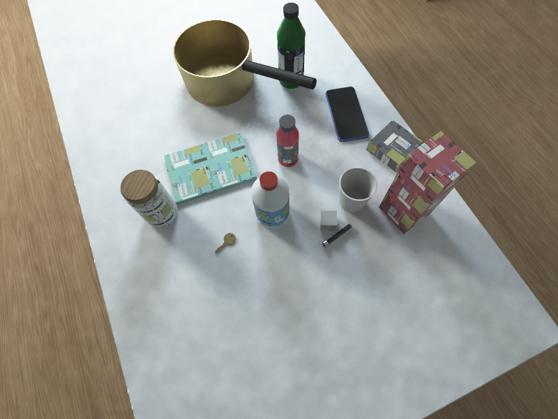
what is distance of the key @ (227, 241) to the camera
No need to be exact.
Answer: About 70 cm.
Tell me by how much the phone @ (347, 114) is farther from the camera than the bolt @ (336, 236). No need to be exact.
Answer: About 11 cm.
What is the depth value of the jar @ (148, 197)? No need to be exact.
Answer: About 61 cm.
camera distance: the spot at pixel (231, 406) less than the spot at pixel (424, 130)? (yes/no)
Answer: Yes.
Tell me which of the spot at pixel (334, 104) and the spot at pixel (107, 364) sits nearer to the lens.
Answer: The spot at pixel (334, 104).
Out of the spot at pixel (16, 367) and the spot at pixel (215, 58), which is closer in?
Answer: The spot at pixel (215, 58).
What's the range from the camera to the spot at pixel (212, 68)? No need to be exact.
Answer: About 88 cm.
